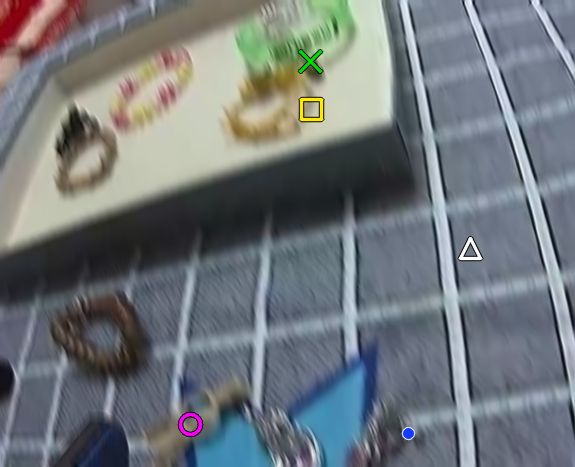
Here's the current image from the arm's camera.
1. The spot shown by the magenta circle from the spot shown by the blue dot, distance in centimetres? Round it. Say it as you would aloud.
Nine centimetres
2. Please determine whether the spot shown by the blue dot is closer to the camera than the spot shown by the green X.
Yes
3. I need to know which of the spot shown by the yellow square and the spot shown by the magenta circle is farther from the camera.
The spot shown by the yellow square
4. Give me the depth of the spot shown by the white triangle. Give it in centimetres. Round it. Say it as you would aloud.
Twenty centimetres
